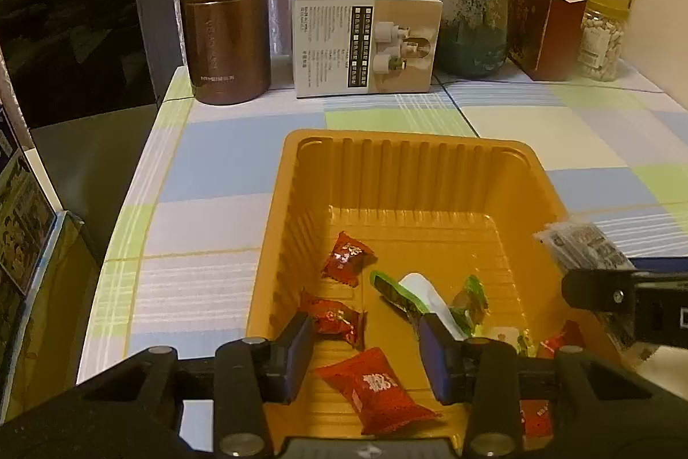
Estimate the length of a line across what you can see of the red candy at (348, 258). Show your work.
Real size ≈ 3.5 cm
Endpoints: (338, 281), (358, 240)
Apparent size = √((358 - 338)² + (281 - 240)²) = 46 px
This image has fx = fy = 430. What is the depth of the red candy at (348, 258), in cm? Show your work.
Distance = focal length × real size / apparent size = 430 × 3.5 / 46 = 32.7 cm
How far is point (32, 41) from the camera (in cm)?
55.5
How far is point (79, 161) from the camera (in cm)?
74.1
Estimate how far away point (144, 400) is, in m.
0.07
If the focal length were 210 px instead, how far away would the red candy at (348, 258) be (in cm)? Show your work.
Distance = focal length × real size / apparent size = 210 × 3.5 / 46 = 16.0 cm
